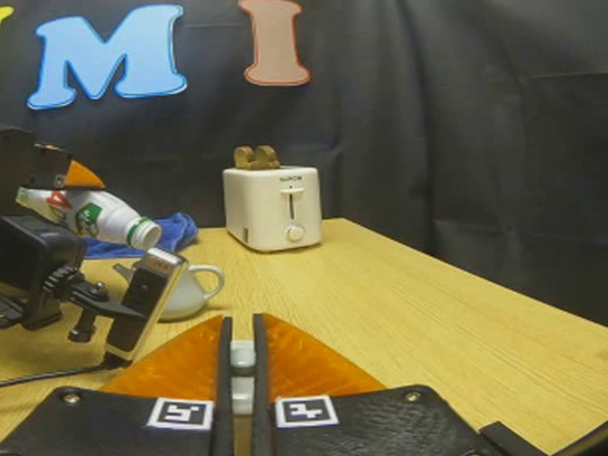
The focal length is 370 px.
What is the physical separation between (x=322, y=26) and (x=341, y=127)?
0.301 m

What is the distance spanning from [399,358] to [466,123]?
0.624m

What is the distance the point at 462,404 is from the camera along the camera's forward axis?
0.191 m

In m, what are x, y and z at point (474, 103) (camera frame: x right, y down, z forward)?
(0.385, -0.282, 0.669)

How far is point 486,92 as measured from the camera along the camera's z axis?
64.9 centimetres

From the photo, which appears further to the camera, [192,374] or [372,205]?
[372,205]

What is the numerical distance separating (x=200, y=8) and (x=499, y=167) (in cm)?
78.0

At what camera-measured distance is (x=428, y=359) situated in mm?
254

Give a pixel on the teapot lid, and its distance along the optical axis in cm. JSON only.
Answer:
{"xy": [241, 357], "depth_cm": 11.1}

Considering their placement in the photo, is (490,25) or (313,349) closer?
(313,349)

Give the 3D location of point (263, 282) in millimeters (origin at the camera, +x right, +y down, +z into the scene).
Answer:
(-50, 79, 447)

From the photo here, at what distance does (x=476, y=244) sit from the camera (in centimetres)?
72.1

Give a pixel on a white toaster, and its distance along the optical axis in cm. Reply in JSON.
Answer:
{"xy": [271, 208], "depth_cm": 55.9}

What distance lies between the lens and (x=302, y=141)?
805 millimetres

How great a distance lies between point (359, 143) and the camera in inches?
32.57

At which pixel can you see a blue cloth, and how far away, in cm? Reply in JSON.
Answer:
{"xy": [174, 230], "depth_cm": 60.6}

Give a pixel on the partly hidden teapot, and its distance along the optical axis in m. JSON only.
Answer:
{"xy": [192, 290], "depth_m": 0.338}

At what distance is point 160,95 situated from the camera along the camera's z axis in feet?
2.159

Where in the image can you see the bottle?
[94, 216]

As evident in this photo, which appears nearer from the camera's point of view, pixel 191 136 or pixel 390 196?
pixel 191 136

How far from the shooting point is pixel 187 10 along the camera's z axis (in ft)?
2.134

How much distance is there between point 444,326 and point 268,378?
25.9 cm
